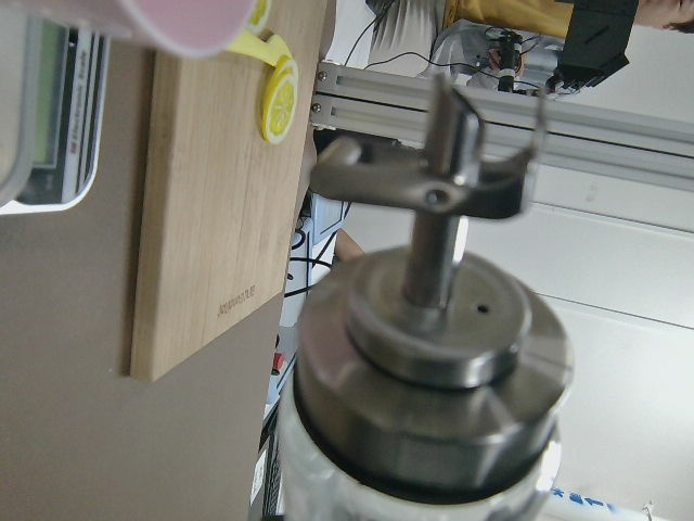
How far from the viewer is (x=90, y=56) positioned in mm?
204

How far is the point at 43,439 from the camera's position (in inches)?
10.22

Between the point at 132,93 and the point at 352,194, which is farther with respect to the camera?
the point at 132,93

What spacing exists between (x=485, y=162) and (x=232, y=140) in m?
0.247

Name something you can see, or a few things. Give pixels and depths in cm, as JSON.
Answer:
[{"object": "cap", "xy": [435, 359], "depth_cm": 14.9}]

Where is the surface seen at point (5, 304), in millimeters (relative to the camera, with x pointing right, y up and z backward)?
(-149, -20, -217)

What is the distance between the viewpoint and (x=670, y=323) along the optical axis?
2315 mm

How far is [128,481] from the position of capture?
35.4cm

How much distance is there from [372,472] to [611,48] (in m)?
1.148

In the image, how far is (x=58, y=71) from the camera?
0.620 ft

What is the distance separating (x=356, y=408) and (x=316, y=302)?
4.9 centimetres

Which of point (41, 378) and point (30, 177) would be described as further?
point (41, 378)

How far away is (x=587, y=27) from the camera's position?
1.044 metres

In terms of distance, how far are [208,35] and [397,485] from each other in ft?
0.437

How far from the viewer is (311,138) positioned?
1.838 feet

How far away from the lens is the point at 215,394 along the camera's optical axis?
0.474 meters

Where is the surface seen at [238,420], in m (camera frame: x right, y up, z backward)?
(-0.122, -0.178, -0.553)

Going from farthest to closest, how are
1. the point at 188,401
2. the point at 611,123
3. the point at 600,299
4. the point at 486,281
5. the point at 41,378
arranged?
the point at 600,299 → the point at 611,123 → the point at 188,401 → the point at 41,378 → the point at 486,281
